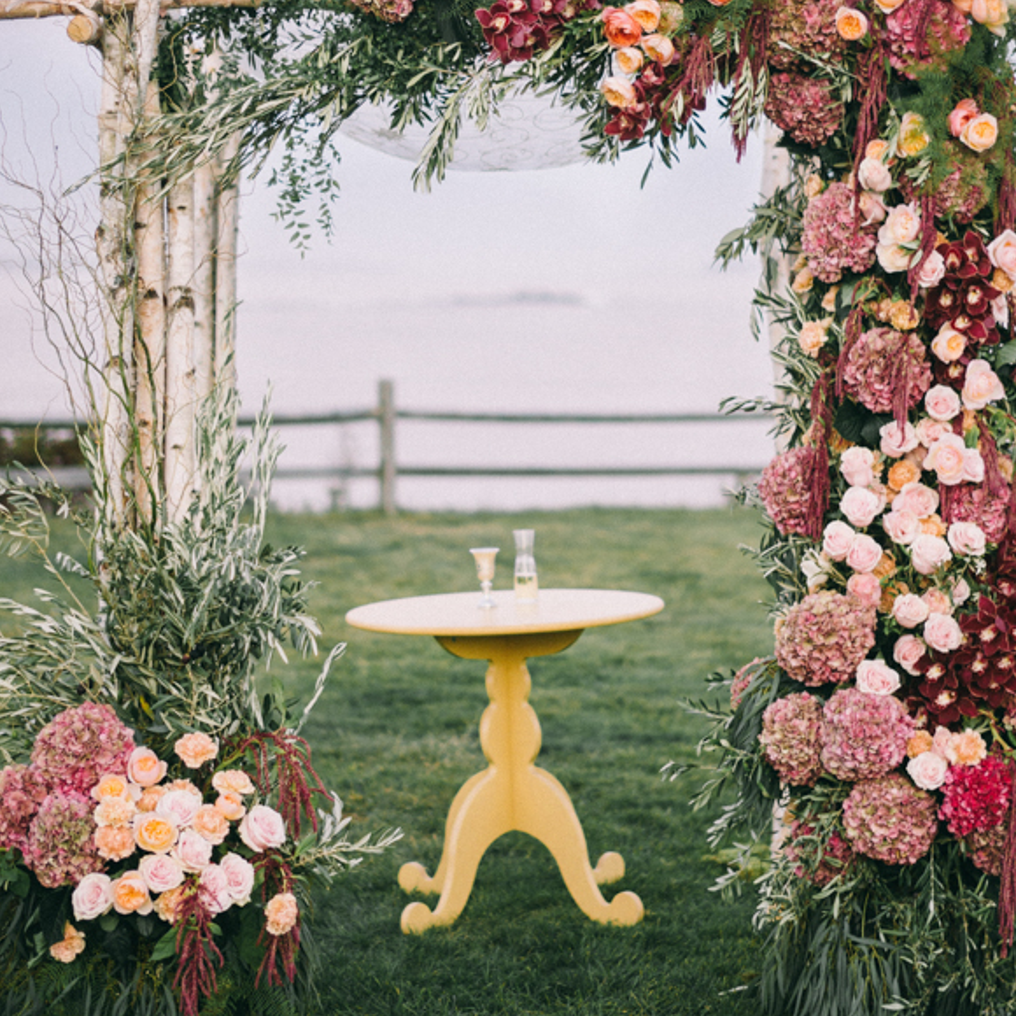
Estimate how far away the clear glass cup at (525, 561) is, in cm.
406.6
